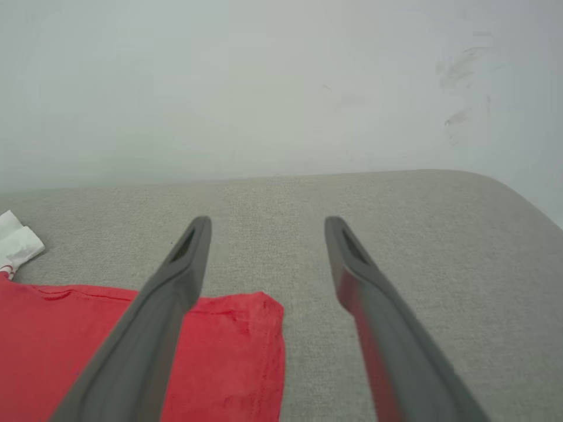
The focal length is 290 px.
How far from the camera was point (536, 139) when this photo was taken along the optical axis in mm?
567

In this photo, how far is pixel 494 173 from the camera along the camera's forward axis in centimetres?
61.1

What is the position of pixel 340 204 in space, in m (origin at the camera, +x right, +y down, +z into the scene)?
(0.073, -0.008, 0.361)

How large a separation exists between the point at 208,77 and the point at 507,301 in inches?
20.06

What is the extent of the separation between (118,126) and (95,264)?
0.36 metres

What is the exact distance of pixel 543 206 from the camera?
26.04 inches

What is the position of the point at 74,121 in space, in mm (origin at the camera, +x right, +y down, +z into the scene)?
(-406, -177, 528)

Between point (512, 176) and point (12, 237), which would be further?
point (512, 176)

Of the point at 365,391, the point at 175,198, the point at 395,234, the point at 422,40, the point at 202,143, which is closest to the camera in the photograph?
the point at 365,391

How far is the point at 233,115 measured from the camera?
531 millimetres

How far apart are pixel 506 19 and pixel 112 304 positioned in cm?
66.9

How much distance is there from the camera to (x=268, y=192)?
0.40 m

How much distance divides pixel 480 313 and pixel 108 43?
623mm

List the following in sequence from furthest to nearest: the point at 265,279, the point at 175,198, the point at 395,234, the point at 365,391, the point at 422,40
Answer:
the point at 422,40, the point at 175,198, the point at 395,234, the point at 265,279, the point at 365,391

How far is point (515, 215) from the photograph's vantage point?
344mm

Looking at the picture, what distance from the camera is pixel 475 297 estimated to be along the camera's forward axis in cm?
24.9

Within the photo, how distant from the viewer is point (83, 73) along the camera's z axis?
481 mm

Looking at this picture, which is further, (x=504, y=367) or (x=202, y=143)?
(x=202, y=143)

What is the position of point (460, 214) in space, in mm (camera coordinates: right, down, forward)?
(207, 4, 341)

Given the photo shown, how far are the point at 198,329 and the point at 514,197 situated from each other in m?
0.42

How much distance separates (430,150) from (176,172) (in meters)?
0.52

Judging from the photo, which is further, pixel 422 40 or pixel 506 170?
pixel 506 170

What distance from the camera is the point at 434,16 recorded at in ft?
1.47
